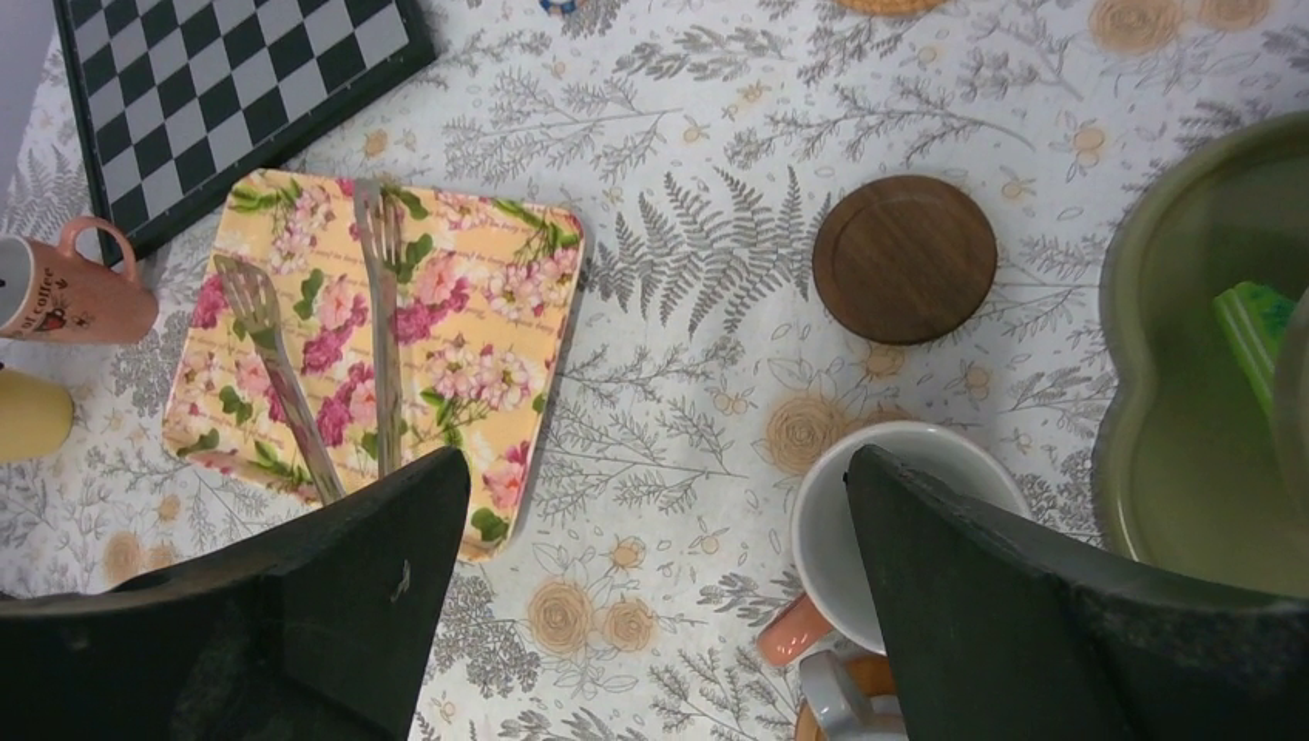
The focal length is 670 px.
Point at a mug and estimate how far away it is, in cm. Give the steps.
Location: (70, 301)
Opposite edges: (78, 218), (78, 341)
Size in the image = 341 - 218 = 123 px
Actual size ≈ 8.6 cm
Depth = focal length * actual size / size in the image = 670 * 8.6 / 123 = 46.8 cm
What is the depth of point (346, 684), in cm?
9.3
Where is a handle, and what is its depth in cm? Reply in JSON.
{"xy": [84, 223], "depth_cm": 45.6}
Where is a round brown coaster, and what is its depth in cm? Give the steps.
Location: (906, 255)
Opposite edges: (814, 260), (996, 260)
Size in the image = 996 - 814 = 182 px
Actual size ≈ 8.9 cm
Depth = focal length * actual size / size in the image = 670 * 8.9 / 182 = 32.8 cm
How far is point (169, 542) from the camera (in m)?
0.48
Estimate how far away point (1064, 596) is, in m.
0.07
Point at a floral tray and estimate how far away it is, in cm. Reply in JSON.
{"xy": [493, 250], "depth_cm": 42.2}
